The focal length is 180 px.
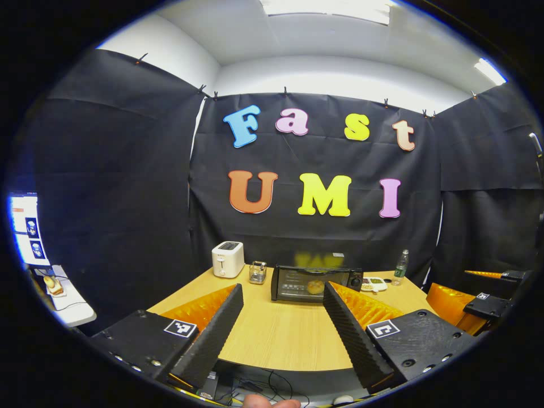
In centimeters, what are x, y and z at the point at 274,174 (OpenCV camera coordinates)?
(1.3, -20.1, 106.5)

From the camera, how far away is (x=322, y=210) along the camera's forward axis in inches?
40.67

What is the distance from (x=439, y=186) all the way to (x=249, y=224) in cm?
127.5

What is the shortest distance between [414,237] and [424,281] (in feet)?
1.434

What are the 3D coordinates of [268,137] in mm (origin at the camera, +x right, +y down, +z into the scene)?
(-27, -469, 1066)

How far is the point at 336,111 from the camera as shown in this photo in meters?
1.004

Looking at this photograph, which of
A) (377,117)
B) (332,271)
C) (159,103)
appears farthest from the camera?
(377,117)

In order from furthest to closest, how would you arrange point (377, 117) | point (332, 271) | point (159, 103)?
1. point (377, 117)
2. point (159, 103)
3. point (332, 271)

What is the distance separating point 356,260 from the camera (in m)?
0.981

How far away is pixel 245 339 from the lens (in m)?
0.364

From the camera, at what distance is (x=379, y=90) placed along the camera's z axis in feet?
3.067

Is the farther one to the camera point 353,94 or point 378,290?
point 353,94

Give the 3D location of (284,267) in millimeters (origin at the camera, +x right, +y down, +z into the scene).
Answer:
(37, 241, 568)

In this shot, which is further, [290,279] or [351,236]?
[351,236]

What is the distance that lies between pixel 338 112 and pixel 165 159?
111.3cm

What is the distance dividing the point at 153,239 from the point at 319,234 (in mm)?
948

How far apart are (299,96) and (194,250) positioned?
1352mm

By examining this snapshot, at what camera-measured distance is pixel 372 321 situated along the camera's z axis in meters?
0.071

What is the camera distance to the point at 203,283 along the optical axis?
2.221 feet

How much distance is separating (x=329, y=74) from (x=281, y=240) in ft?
4.726

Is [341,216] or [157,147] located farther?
[341,216]

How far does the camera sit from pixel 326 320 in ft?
1.493

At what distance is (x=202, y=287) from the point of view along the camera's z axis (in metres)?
0.644
